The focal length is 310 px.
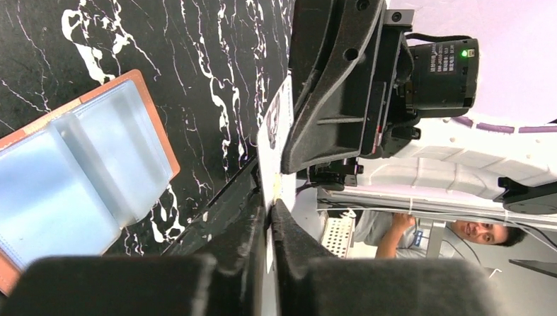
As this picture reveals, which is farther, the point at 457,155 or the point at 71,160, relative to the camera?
the point at 457,155

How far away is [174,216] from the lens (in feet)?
1.008

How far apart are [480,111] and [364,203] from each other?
13.44 inches

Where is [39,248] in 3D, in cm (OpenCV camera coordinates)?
(-14.5, 5.5, 17.9)

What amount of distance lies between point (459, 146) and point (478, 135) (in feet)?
0.080

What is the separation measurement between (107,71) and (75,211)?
10.5 centimetres

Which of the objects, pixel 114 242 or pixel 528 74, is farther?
pixel 528 74

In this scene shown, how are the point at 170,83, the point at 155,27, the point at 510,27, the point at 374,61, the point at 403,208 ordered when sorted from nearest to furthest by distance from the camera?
the point at 374,61, the point at 155,27, the point at 170,83, the point at 510,27, the point at 403,208

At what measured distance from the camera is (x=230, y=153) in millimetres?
405

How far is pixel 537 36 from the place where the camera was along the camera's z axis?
565 mm

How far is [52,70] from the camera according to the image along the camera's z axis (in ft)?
0.625

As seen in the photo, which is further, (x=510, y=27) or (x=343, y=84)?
(x=510, y=27)

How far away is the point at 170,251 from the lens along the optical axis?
1.007 ft

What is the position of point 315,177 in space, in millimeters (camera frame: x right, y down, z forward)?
(60, 32, 506)

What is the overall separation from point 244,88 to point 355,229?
68.2 cm

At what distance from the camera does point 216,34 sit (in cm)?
35.9

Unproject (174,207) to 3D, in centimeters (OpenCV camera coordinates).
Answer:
(-10.5, 5.1, 30.7)

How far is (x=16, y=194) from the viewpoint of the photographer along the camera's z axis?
0.167 metres

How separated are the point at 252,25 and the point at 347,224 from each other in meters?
0.715

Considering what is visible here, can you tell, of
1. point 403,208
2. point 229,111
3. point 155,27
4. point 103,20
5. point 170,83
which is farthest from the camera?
point 403,208

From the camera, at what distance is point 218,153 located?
37.7cm

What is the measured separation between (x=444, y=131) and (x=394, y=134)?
6.4 cm

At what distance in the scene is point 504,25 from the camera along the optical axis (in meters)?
0.574
